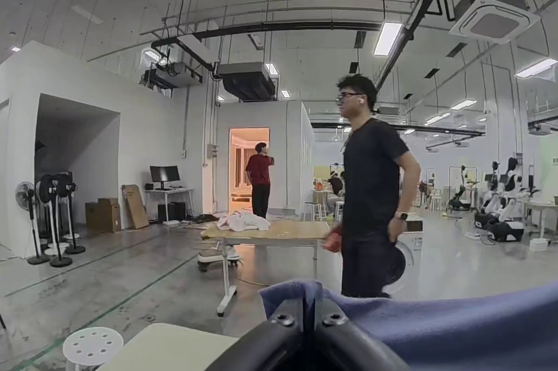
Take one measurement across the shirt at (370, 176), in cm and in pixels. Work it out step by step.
Physical size ≈ 63.9 cm
Edge pixels: (359, 235), (382, 121)
Size in pixels = √((382 − 359)² + (235 − 121)²) = 116 px
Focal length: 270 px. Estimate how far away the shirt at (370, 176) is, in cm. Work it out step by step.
Distance = focal length × physical size / size in pixels = 270 × 63.9 / 116 = 148.7 cm
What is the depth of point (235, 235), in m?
1.939
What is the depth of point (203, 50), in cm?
432.7
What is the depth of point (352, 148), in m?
1.470
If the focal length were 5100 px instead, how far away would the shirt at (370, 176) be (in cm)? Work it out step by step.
Distance = focal length × physical size / size in pixels = 5100 × 63.9 / 116 = 2809.4 cm
